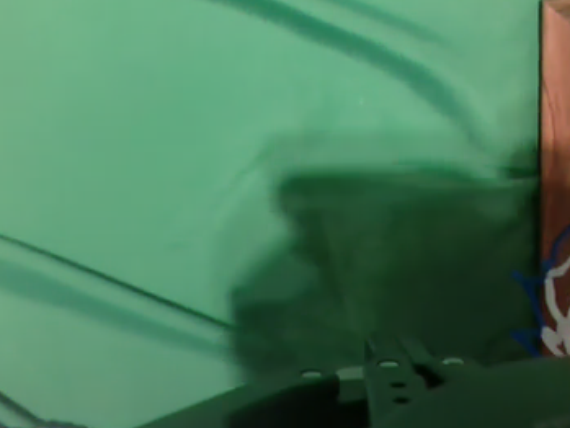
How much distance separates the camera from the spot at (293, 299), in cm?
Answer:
The camera is 39.1 cm from the spot at (293, 299).
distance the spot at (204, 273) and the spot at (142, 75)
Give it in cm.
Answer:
Estimated: 10.5 cm.
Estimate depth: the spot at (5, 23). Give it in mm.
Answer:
The depth is 350 mm.
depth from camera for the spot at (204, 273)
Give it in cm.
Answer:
The camera is 38.4 cm from the spot at (204, 273).
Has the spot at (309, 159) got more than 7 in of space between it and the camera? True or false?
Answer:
true
